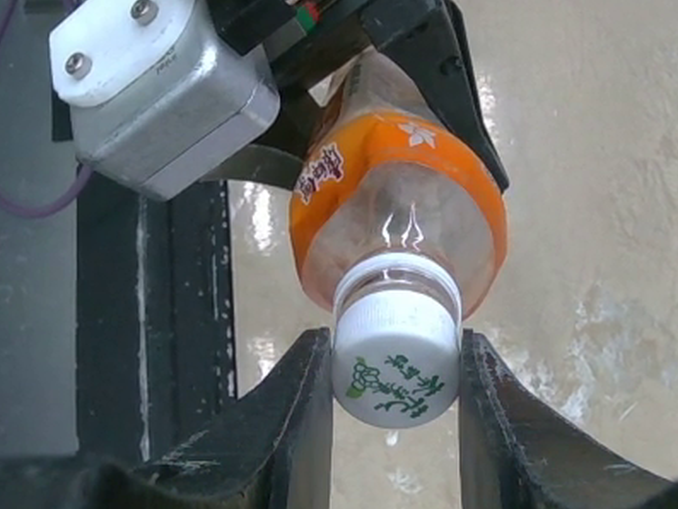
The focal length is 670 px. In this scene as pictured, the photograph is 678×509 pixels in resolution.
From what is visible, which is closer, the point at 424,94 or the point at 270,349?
the point at 424,94

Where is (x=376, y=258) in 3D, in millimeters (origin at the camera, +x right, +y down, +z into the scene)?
(9, 1, 156)

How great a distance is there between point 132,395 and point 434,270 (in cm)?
38.3

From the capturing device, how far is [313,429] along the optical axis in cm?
9.0

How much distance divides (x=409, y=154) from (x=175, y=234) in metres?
0.356

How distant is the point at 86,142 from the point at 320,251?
0.062 metres

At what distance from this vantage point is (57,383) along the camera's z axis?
49.2 centimetres

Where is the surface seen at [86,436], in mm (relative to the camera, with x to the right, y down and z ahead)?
(-175, 127, 484)

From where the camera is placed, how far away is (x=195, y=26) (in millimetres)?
142

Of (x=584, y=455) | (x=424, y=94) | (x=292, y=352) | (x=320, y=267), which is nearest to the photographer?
(x=584, y=455)

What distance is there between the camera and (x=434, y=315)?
0.138 metres

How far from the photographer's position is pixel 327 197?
18.4 centimetres

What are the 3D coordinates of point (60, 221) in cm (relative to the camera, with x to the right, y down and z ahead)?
(-20.3, -2.4, 51.2)

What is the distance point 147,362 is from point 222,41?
0.383 metres

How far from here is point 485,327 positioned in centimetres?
47.9

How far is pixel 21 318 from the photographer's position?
1.647ft

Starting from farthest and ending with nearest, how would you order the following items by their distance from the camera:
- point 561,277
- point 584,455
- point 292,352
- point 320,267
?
point 561,277, point 320,267, point 292,352, point 584,455

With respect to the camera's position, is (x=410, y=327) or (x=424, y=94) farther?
(x=424, y=94)

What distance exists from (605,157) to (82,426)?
0.426m

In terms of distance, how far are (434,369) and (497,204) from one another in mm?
86

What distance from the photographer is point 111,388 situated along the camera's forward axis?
488 millimetres

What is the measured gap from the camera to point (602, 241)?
48.1 centimetres

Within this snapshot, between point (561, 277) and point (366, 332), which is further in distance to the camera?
point (561, 277)
